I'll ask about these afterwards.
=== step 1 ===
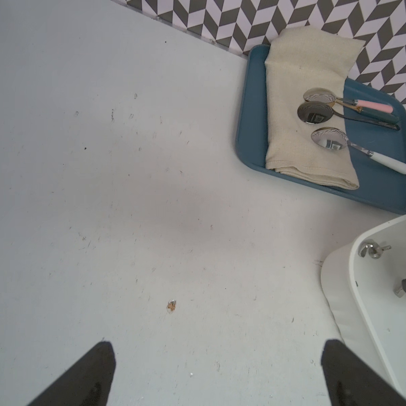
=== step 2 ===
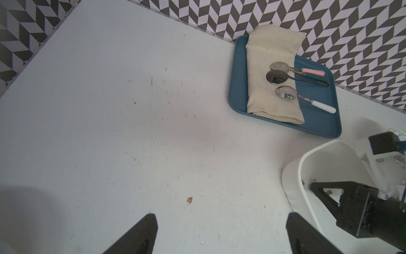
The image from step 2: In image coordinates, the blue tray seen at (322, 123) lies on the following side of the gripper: right.
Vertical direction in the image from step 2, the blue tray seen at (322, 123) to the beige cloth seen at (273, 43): up.
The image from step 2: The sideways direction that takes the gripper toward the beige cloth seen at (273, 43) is right.
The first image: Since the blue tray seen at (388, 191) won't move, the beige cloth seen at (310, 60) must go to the right in the image to meet it.
